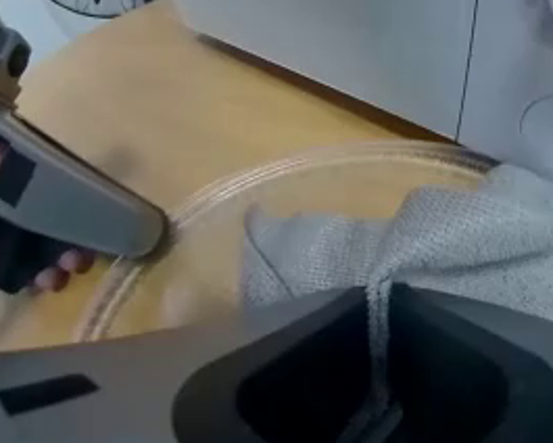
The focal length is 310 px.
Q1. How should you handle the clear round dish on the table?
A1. Hold it gently but securely by the rim, as it looks like glass and could break if dropped.

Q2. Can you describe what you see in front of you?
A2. A clear round dish rests on a light wooden surface, with a grey textured cloth bunched over part of it. A white boxy object stands behind them. At the left, another gripper-like tool reaches the dish's rim, with a person's fingers visible beside it.

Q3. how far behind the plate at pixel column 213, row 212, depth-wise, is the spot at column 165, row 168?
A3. Around 0.053 metres

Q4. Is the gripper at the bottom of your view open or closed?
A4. It looks closed, pinching part of the grey cloth between its jaws.

